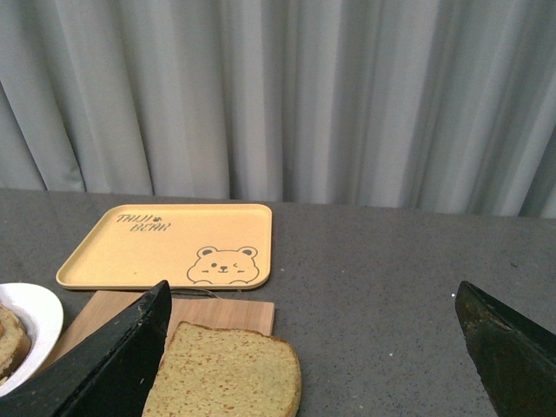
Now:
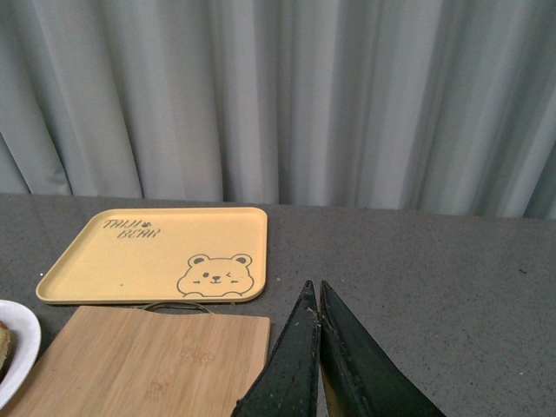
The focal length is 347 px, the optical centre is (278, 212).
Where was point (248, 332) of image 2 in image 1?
[253, 315]
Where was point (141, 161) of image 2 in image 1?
[152, 159]
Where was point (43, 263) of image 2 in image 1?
[61, 253]
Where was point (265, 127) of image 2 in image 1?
[270, 128]
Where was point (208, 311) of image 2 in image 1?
[216, 296]
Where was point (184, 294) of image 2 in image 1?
[194, 282]
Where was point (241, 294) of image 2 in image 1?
[247, 282]
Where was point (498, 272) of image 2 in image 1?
[490, 265]
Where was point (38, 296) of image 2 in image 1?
[58, 282]
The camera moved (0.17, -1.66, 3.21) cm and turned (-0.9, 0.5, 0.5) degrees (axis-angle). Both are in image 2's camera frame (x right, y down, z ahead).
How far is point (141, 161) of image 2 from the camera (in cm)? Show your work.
Match in image 1: (152, 159)
Lens distortion: small
Without the rotation = (152, 159) rotated by (0.9, -0.5, -0.5) degrees = (148, 154)
Disparity in x = 148 − 141 = 7 px, too small to triangulate
Depth by eye ≈ 67.7 cm
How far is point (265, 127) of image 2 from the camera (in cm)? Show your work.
Match in image 1: (270, 128)
Lens distortion: small
Without the rotation = (270, 128) rotated by (0.9, -0.5, -0.5) degrees = (266, 122)
Disparity in y = 122 − 127 = -5 px, too small to triangulate
Depth by eye ≈ 61.3 cm
